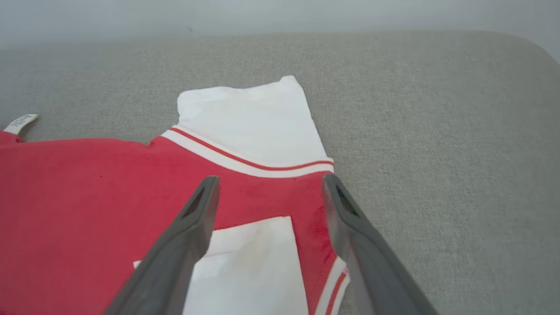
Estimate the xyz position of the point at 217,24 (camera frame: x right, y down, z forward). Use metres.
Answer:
(-0.115, -0.247, 0.486)

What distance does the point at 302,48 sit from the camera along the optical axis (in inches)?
12.34

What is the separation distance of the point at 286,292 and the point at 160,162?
15.2 centimetres

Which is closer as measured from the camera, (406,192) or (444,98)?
(406,192)

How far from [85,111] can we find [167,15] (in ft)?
0.945

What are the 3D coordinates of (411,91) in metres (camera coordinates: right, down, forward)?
(0.136, -0.068, 0.267)

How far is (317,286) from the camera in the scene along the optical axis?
0.173m

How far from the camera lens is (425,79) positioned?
27.7 cm

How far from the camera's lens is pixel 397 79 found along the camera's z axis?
278 mm

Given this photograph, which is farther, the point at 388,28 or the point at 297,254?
the point at 388,28

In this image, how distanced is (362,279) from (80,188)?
0.249 meters

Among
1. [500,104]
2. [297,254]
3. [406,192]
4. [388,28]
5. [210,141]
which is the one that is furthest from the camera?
[388,28]

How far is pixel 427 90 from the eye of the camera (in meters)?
0.268

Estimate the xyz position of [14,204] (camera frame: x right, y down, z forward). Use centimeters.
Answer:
(-23.6, 4.1, 21.3)

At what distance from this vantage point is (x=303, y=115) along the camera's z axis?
0.250m

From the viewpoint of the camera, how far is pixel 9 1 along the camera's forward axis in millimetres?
459

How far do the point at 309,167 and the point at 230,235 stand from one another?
3.35 inches

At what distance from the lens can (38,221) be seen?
20.5 cm

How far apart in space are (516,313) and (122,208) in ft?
1.013

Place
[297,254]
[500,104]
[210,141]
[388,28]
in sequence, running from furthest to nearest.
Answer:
[388,28] → [500,104] → [210,141] → [297,254]

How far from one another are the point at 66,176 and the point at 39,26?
49.0cm

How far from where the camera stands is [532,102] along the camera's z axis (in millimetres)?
260

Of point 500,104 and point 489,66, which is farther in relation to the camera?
point 489,66
